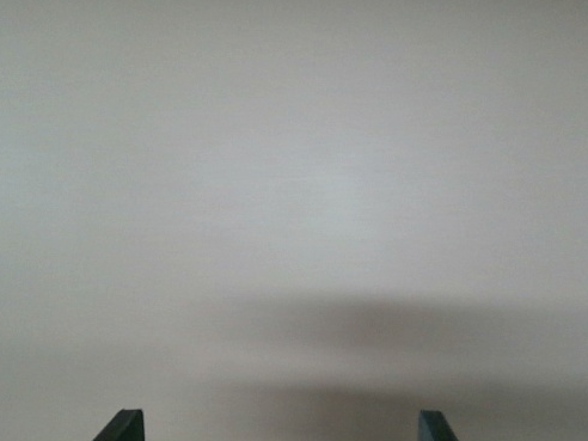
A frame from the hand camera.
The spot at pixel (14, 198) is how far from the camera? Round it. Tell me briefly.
Estimated at 35 cm.

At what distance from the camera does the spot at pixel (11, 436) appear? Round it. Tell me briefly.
34 cm, roughly.

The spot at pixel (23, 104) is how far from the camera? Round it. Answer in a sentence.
It's about 35 cm away.

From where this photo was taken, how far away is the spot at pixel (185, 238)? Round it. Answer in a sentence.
The camera is 33 cm from the spot at pixel (185, 238).

